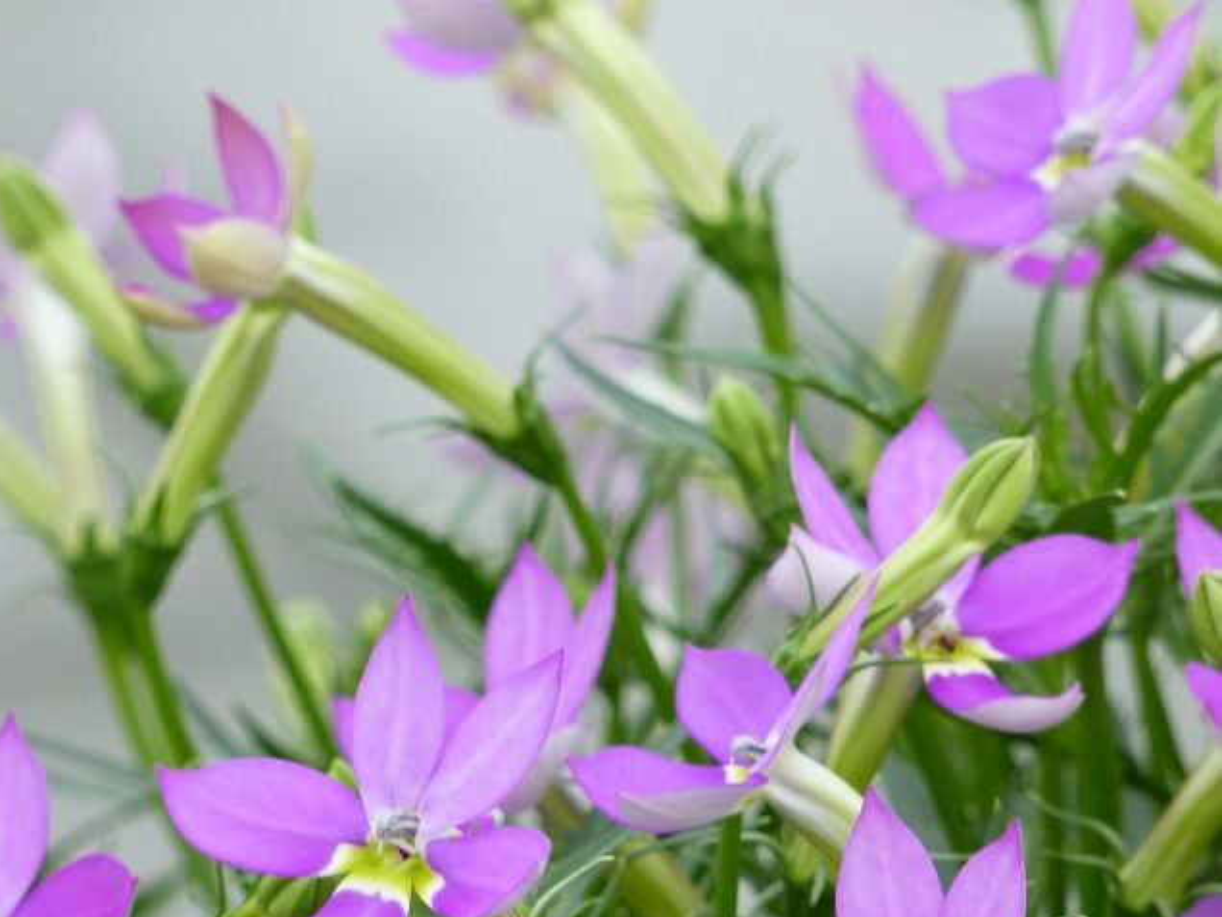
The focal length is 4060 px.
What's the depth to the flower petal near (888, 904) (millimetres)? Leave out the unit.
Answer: 311
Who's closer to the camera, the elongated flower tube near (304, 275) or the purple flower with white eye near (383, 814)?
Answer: purple flower with white eye
